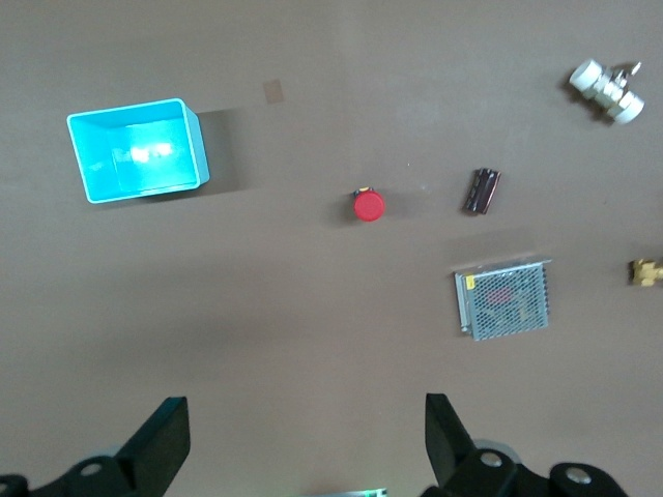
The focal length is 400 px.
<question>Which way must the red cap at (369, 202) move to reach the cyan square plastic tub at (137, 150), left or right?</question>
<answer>left</answer>
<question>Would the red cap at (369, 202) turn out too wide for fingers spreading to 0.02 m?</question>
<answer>yep</answer>
